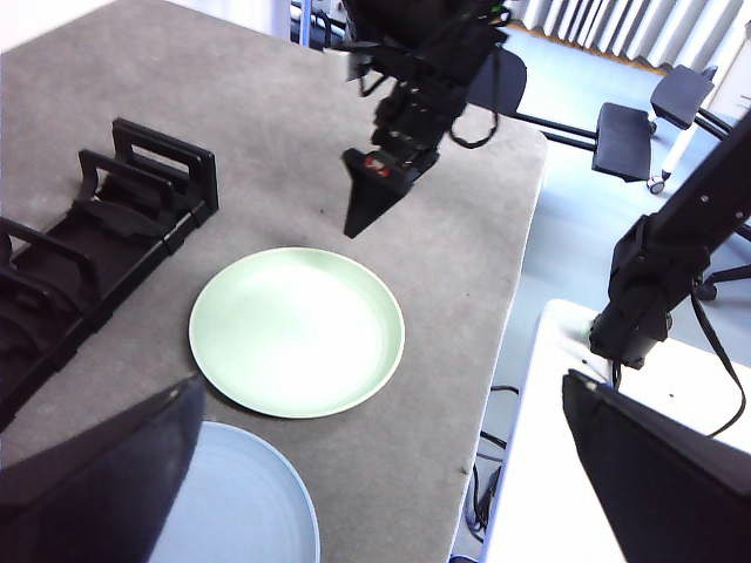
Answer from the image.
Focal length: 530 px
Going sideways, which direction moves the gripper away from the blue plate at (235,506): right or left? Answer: right
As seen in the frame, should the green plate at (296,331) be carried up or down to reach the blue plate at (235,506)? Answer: down
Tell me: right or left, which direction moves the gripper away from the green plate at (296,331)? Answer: right
